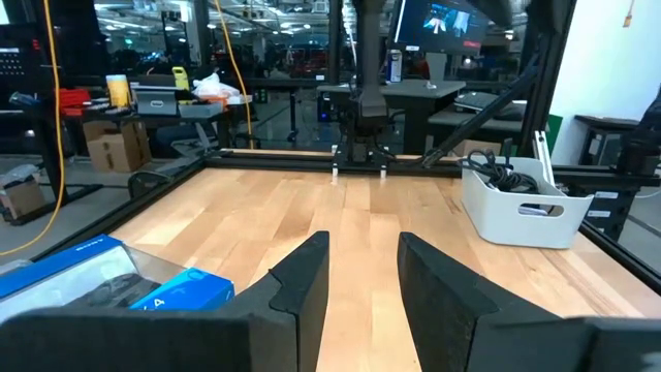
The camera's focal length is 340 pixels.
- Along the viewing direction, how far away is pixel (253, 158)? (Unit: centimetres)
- 84.2 centimetres
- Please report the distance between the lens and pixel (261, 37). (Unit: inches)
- 137.5 inches
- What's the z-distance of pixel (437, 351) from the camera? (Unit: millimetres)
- 75 millimetres
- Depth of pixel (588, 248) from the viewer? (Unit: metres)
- 0.478 metres
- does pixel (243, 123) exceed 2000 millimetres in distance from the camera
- Yep
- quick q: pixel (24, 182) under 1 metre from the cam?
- Nope
